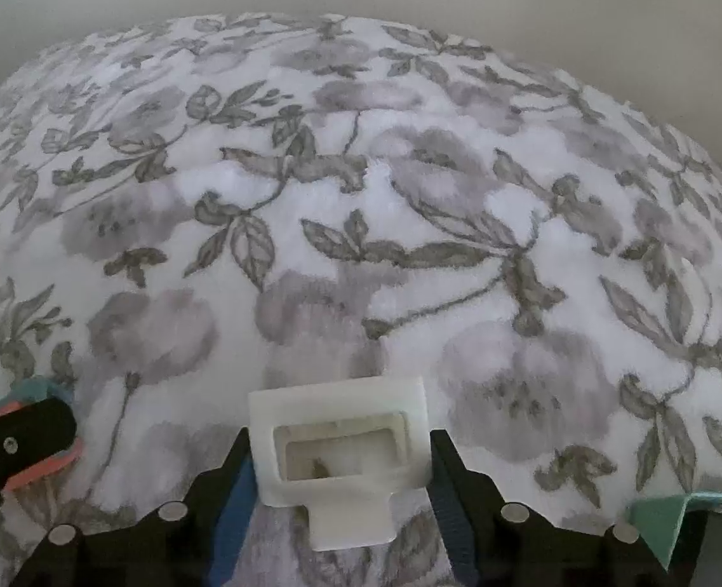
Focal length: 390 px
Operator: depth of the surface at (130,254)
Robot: Looks like 167 millimetres.
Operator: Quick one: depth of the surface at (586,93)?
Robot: 249 millimetres.
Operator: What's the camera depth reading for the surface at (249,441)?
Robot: The depth is 103 millimetres.
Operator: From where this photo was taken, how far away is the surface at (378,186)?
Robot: Estimated at 184 millimetres.
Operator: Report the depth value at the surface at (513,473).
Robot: Roughly 121 millimetres.
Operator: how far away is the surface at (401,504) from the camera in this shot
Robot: That's 117 millimetres.
